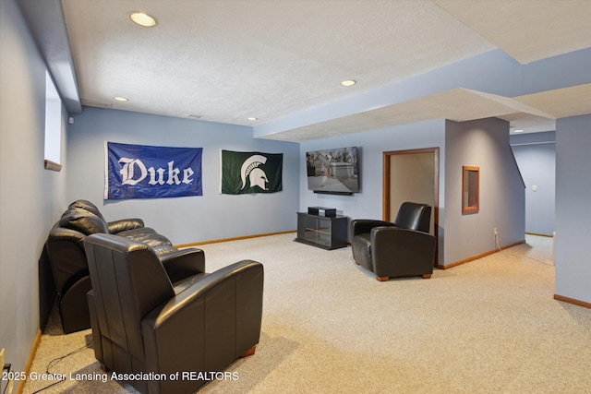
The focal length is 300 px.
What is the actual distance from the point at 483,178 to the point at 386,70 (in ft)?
10.1

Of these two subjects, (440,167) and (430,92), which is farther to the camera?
(440,167)

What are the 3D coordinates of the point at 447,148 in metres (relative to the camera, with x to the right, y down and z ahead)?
(2.16, -0.70, 4.31)

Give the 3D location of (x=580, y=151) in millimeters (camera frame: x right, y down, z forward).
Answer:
(2848, -452, 3031)

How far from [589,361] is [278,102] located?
4092mm

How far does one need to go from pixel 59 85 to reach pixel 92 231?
1.89m

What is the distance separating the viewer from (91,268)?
1805 millimetres

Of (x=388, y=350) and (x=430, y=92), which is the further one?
(x=430, y=92)

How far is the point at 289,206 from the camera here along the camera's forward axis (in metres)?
7.06

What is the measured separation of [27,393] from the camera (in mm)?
1732

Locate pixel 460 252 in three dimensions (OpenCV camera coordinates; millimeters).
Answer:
(2484, 835, 4570)

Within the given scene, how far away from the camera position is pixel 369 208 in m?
5.44

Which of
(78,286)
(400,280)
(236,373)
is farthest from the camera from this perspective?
(400,280)

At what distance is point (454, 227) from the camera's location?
176 inches

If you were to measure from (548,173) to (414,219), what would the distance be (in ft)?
16.7

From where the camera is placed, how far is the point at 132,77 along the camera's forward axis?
336cm

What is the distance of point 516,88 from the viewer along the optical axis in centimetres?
253

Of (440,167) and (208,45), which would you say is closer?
(208,45)

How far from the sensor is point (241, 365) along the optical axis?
2.02 m

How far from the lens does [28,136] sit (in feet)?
6.50

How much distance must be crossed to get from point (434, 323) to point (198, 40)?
3.11 metres

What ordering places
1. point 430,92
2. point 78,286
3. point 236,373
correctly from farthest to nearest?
point 430,92
point 78,286
point 236,373

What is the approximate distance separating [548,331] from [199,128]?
5596mm
